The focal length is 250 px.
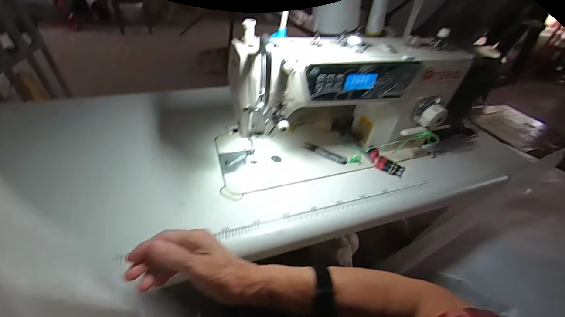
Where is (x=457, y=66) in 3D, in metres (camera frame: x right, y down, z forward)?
(0.303, -0.159, 0.427)

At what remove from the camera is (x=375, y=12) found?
0.714 metres

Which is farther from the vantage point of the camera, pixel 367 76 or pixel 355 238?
pixel 355 238

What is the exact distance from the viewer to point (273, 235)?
377 millimetres

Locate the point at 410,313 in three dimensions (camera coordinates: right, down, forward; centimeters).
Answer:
(13.9, 17.0, 26.9)

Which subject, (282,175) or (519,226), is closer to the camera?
(282,175)

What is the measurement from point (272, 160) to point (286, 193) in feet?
0.306

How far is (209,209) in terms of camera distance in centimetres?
40.2

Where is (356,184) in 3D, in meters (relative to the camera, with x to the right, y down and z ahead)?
(0.137, 0.048, 0.455)

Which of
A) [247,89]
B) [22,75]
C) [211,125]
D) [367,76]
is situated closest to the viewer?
[247,89]

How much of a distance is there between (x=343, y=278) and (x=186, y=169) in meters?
0.327

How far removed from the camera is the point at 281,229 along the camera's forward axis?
384 millimetres

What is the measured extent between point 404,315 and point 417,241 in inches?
15.19

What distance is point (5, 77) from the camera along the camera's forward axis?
1189 mm

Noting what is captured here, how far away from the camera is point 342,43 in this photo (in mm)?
399

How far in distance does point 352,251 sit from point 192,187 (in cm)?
38.5

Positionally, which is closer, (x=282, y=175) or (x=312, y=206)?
(x=312, y=206)

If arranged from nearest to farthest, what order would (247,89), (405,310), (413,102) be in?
(405,310), (247,89), (413,102)

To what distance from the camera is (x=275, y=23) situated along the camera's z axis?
2.605 metres

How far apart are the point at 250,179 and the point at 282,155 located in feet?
0.306

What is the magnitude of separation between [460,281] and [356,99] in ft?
1.549

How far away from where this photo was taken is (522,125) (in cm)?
111.9

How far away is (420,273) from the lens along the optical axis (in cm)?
56.9
